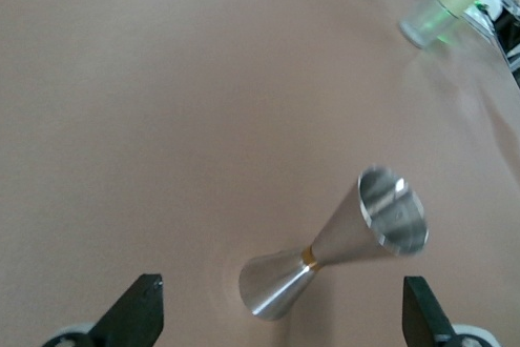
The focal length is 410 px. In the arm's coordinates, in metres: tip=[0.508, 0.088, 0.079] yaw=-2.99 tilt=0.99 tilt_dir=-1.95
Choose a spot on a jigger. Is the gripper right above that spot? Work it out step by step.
Jigger: pixel (333, 243)
Going straight down, the gripper lands at: (190, 333)
Offset right in the image ≈ 0.036 m
Offset up in the image ≈ 0.031 m
Image right, in the arm's axes = (cos(yaw), sin(yaw)) = (cos(-2.99), sin(-2.99)) = (-0.989, -0.151)
Image up, in the arm's axes = (-sin(yaw), cos(yaw)) = (0.151, -0.989)
Move = offset right × image right + offset up × image up = 0.036 × (-0.989, -0.151) + 0.031 × (0.151, -0.989) = (-0.031, -0.036) m
New position = tip + move = (0.508, 0.088) + (-0.031, -0.036) = (0.477, 0.052) m
Length of the move = √((-0.031)² + (-0.036)²) = 0.048 m
Lined up (within 0.02 m)? 0.048 ≥ 0.02, so no
